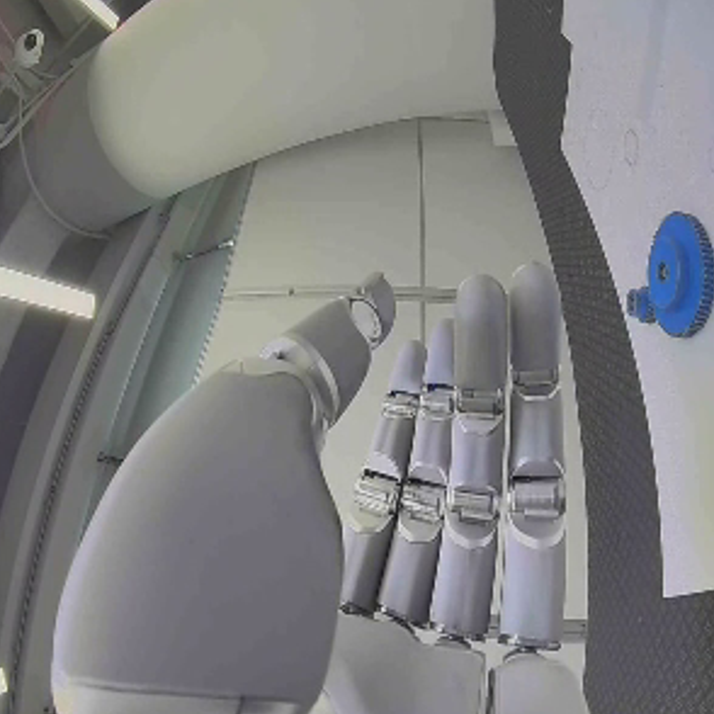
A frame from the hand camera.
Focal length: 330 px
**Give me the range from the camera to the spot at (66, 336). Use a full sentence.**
The spot at (66, 336) is at a depth of 124.4 cm.

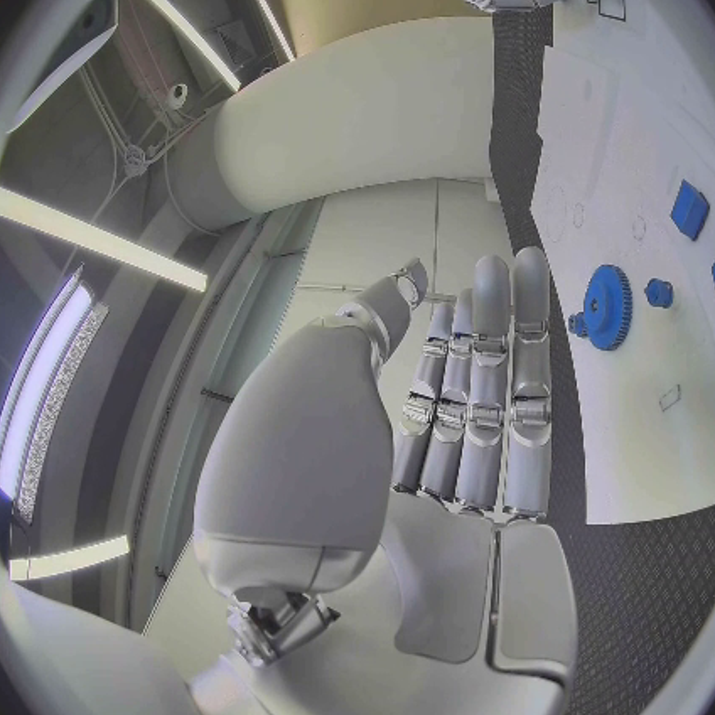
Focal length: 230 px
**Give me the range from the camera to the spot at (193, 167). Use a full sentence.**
The spot at (193, 167) is at a depth of 113.2 cm.

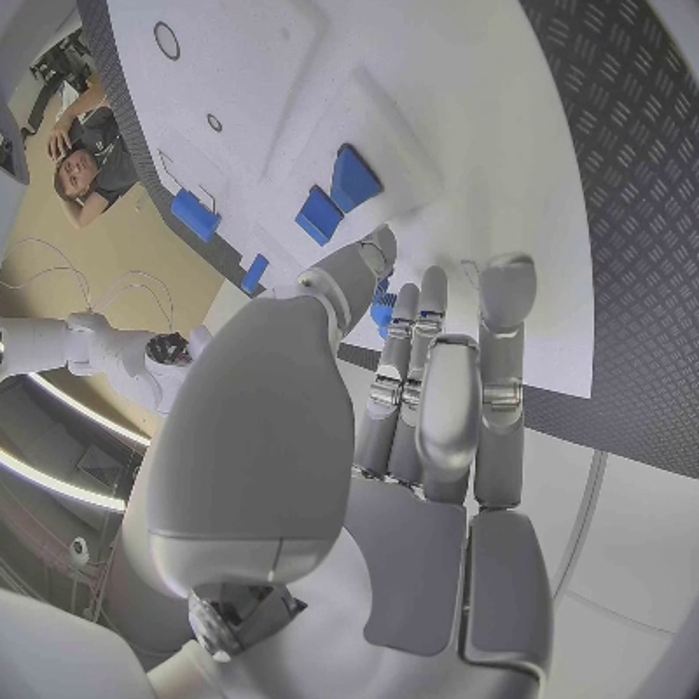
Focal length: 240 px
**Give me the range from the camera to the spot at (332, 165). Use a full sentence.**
The spot at (332, 165) is at a depth of 10.0 cm.

